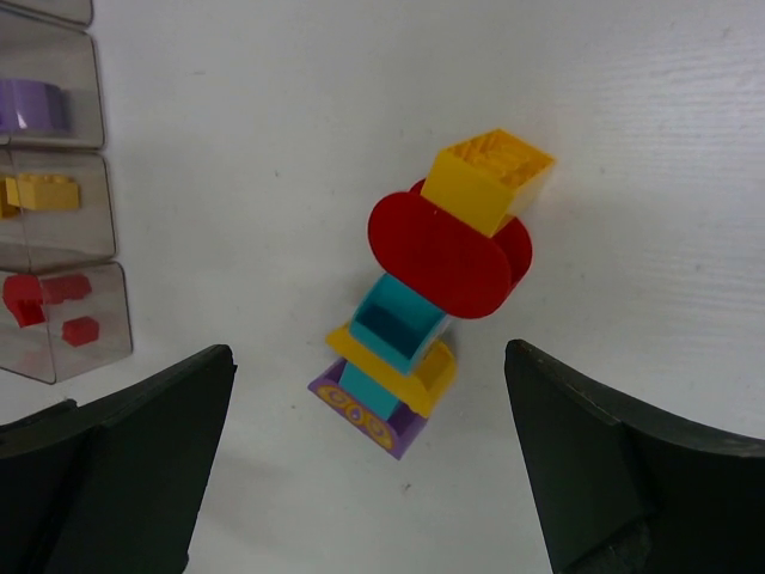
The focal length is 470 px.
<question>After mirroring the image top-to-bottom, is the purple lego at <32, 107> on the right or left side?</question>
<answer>left</answer>
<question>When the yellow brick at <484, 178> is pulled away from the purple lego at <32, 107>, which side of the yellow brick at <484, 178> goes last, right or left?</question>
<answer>left</answer>
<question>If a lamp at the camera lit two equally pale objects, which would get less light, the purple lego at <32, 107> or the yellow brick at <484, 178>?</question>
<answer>the purple lego</answer>
